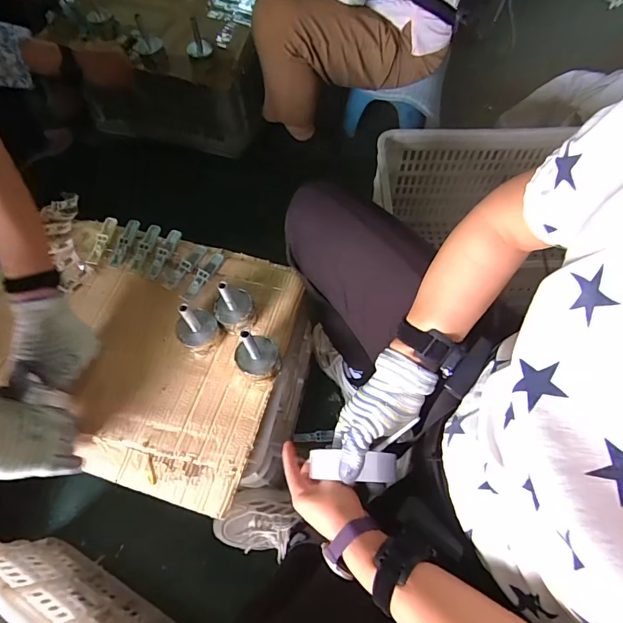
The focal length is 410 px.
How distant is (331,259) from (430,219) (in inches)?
27.44

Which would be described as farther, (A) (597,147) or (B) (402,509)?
(B) (402,509)

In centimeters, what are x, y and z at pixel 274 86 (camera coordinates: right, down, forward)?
(-9.6, -58.4, 106.9)

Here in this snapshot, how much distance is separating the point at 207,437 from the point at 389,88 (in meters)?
1.134

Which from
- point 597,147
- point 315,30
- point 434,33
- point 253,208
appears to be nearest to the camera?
point 597,147

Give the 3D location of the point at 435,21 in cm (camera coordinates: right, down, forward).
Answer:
(35.5, -82.9, 117.9)

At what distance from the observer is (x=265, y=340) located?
61.1 centimetres

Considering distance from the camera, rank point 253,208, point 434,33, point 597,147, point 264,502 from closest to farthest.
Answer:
point 597,147, point 264,502, point 434,33, point 253,208

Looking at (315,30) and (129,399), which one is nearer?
(129,399)

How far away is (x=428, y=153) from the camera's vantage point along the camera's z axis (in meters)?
0.991

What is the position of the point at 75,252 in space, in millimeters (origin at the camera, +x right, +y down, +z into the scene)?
(-422, -106, 738)

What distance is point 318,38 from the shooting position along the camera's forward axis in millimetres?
1007

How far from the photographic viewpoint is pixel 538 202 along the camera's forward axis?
1.161 feet

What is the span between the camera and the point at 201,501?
0.551 metres

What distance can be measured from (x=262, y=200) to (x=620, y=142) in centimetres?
145.5

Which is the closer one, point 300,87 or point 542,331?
point 542,331

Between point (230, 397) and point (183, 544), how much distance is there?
36.9 cm

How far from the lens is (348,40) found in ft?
3.495

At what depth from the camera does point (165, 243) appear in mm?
752

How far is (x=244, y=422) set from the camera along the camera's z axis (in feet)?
1.951

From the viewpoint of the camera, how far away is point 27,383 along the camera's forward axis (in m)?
0.558

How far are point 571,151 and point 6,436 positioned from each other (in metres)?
0.631

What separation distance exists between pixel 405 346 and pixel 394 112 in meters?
1.207
